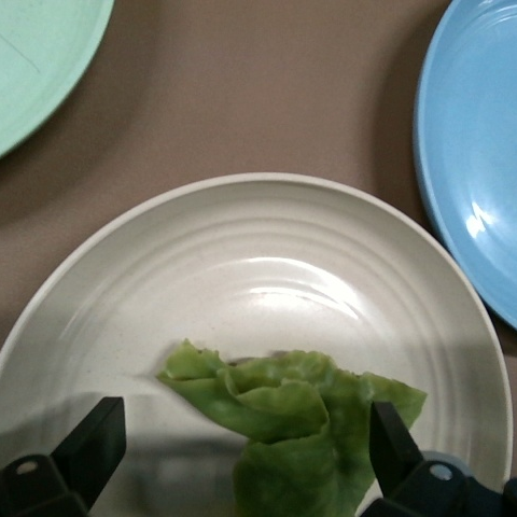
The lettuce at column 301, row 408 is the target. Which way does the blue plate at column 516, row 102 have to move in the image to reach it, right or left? Left.
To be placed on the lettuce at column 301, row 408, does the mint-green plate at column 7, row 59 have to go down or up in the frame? Down.
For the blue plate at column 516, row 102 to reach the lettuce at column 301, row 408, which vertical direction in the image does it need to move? Down.
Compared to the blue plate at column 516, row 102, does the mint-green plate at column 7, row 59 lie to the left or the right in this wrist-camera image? Left.
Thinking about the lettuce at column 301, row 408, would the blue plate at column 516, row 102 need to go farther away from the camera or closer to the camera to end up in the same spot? Closer.
